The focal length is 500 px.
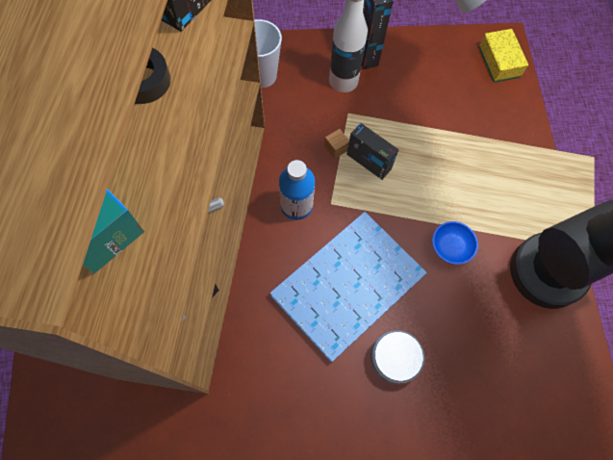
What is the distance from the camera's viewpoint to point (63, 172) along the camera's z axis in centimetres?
33.5

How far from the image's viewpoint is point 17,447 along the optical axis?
0.771 metres

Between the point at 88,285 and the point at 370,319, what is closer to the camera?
the point at 88,285

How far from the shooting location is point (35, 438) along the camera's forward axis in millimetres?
776

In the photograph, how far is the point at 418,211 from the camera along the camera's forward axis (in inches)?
36.76

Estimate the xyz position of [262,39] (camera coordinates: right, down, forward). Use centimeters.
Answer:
(-8.5, -36.7, 99.3)

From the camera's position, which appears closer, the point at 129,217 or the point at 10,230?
the point at 10,230

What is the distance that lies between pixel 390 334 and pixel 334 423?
16.9cm

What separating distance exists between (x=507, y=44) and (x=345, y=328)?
67.1cm

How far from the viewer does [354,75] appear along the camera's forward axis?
3.242ft

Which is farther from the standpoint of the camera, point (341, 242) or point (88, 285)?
point (341, 242)

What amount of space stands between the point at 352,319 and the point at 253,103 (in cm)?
39.6

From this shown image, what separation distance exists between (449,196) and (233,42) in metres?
0.480

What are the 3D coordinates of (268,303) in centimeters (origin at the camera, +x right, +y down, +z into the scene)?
(-6.6, 12.8, 86.3)

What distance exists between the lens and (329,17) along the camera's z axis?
1.915 metres

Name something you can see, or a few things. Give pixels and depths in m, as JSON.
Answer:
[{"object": "bottle", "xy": [296, 191], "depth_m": 0.825}, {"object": "bowl", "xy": [455, 242], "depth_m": 0.908}, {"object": "can", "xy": [397, 357], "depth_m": 0.799}, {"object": "sponge", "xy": [502, 55], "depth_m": 1.022}]

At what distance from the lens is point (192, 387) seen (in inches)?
26.92

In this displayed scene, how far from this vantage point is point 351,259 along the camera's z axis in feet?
2.878
